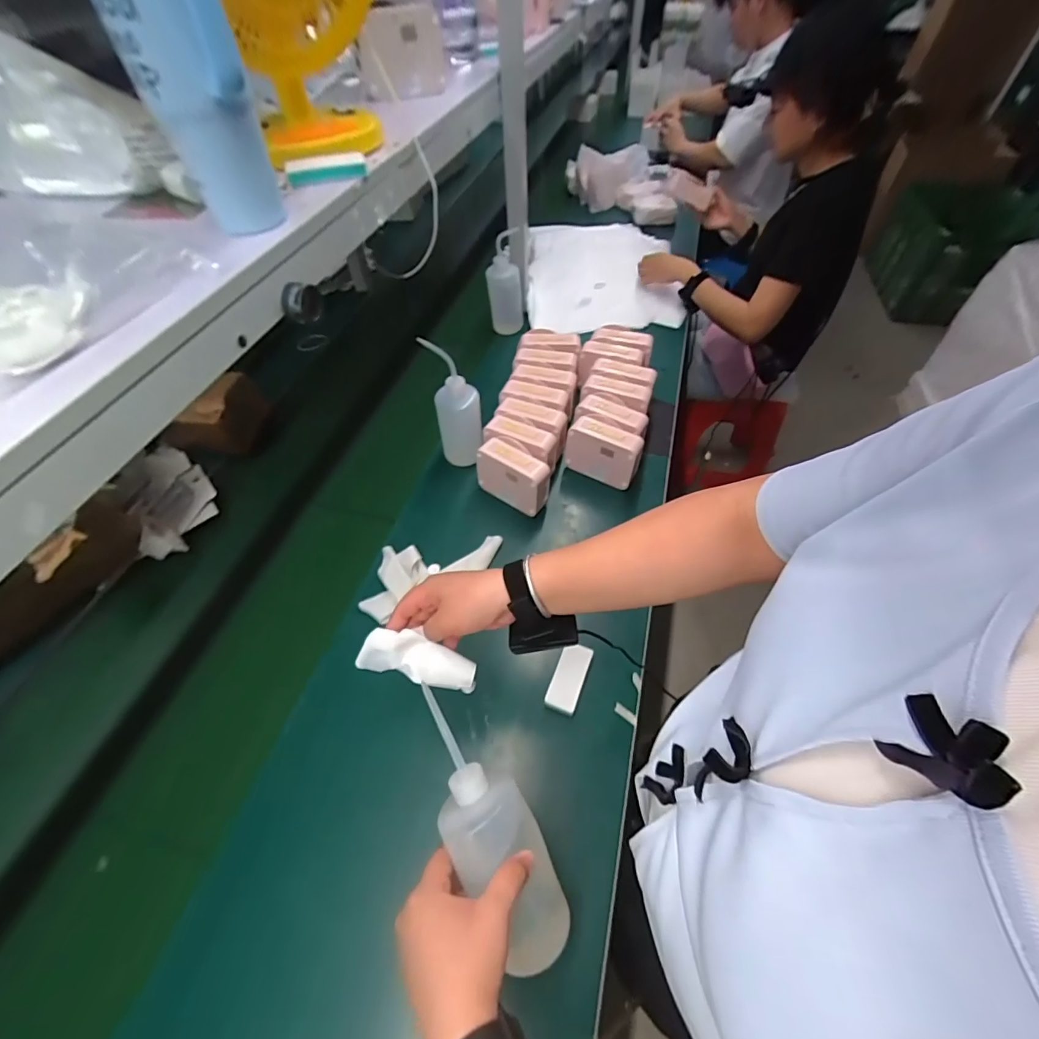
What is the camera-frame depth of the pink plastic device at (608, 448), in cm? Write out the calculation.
Opposite edges: (566, 439), (638, 467)
Physical span across the line of sight ~ 13.9 cm
Apparent span = sqrt((638 - 566)**2 + (467 - 439)**2) = 77 px
Focal length ~ 470 px
Depth = focal length * physical span / apparent span = 470 * 13.9 / 77 = 84.8 cm
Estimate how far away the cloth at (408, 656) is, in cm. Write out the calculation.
Opposite edges: (363, 643), (476, 674)
Physical span across the line of sight ~ 12.1 cm
Apparent span = sqrt((476 - 363)**2 + (674 - 643)**2) = 117 px
Depth = focal length * physical span / apparent span = 470 * 12.1 / 117 = 48.6 cm
